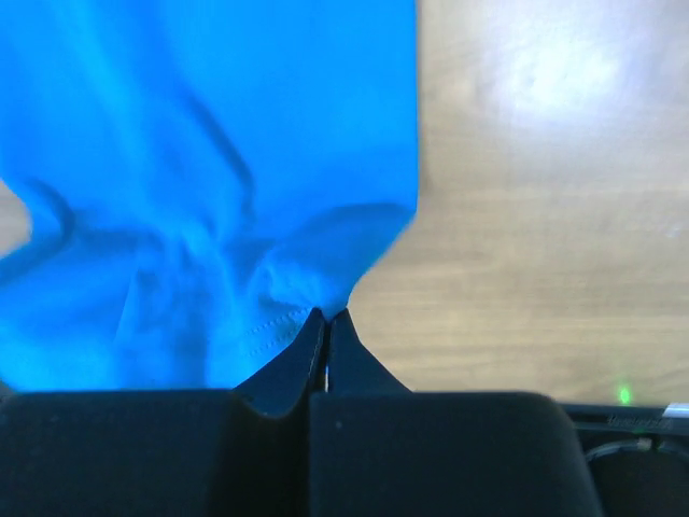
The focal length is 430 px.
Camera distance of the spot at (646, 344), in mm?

215

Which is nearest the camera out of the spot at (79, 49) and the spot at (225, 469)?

spot at (225, 469)

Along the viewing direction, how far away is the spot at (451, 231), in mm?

191

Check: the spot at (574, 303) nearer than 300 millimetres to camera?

yep

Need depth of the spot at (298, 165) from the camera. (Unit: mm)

171

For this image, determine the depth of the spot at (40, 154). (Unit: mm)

190

